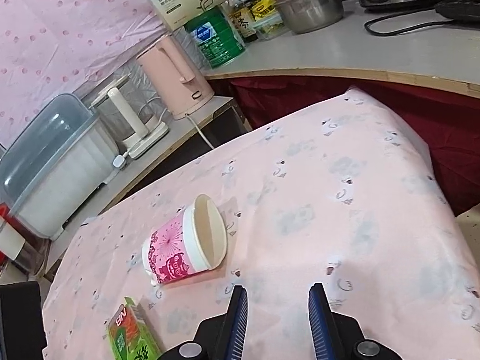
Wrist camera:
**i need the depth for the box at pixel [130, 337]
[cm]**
about 22.4 centimetres

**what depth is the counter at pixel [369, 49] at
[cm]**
about 38.9 centimetres

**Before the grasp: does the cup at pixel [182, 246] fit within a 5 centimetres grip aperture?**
no

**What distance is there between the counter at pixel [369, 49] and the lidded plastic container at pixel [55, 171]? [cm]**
about 79.0 centimetres

